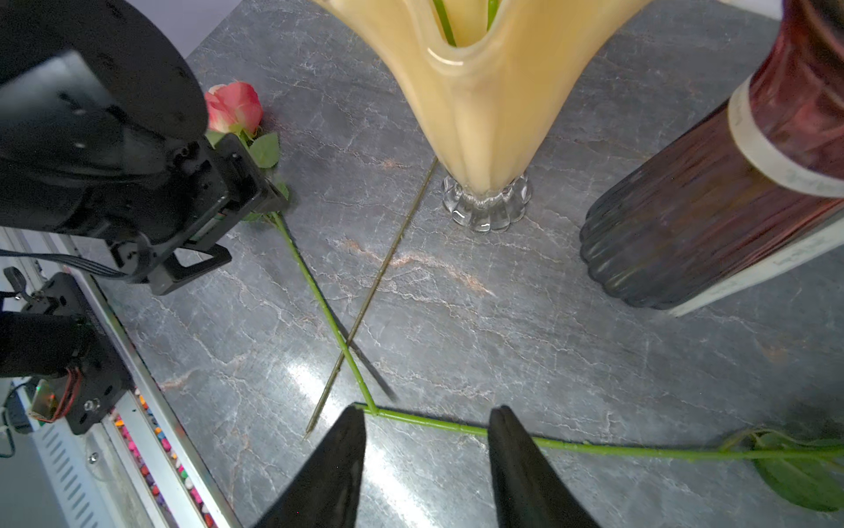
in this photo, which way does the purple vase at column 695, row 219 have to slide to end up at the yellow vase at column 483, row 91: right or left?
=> left
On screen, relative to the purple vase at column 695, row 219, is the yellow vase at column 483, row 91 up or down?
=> up
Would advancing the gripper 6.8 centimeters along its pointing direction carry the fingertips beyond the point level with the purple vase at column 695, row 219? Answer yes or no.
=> No
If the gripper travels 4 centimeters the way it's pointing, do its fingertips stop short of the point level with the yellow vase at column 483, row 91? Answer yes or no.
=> Yes
